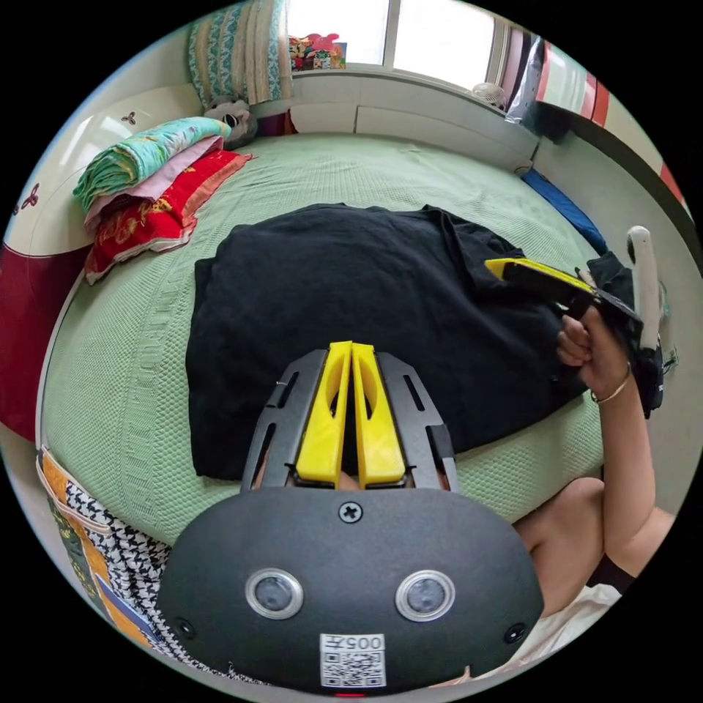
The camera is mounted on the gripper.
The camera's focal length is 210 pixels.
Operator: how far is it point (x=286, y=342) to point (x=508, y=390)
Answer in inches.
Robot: About 9.1 inches apart.
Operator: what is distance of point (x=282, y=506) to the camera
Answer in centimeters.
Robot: Roughly 4.6 centimeters from the viewpoint.
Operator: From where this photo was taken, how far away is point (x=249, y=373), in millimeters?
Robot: The depth is 162 millimeters.
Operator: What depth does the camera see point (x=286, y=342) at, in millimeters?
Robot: About 174 millimeters from the camera.
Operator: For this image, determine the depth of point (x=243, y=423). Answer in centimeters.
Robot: 15.3 centimeters, roughly.
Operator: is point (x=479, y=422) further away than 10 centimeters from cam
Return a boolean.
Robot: True
